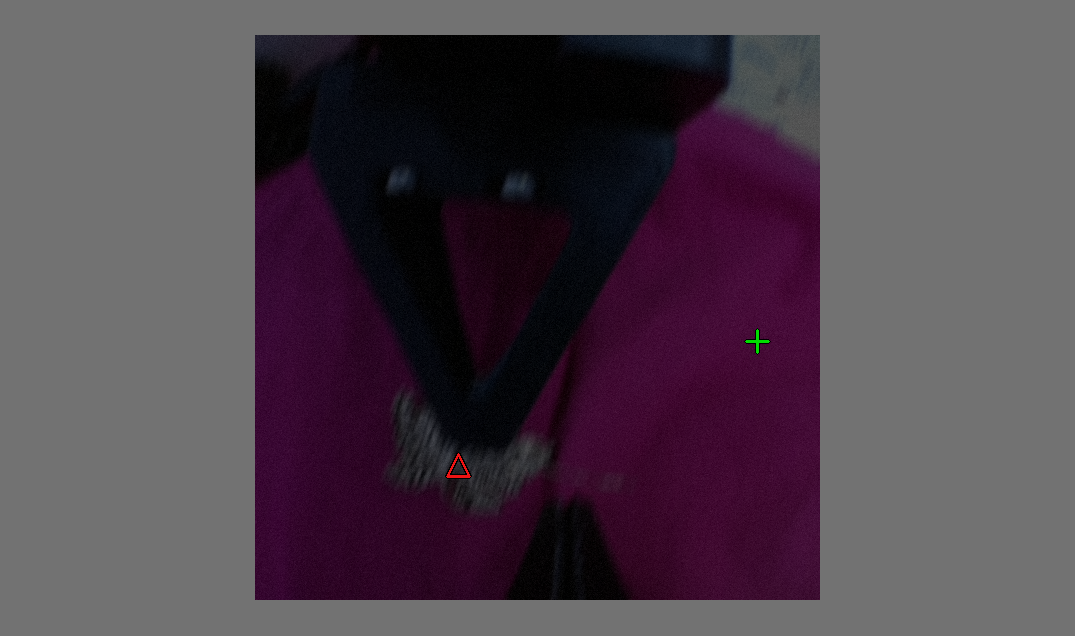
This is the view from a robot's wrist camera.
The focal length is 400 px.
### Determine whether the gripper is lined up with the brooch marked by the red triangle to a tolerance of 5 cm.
yes

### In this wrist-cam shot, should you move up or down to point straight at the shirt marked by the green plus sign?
up

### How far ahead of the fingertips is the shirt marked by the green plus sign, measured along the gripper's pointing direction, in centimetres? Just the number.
3.2

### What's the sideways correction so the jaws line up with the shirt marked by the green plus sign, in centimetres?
right by 5.6

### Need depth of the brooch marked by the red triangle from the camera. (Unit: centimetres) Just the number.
10.3

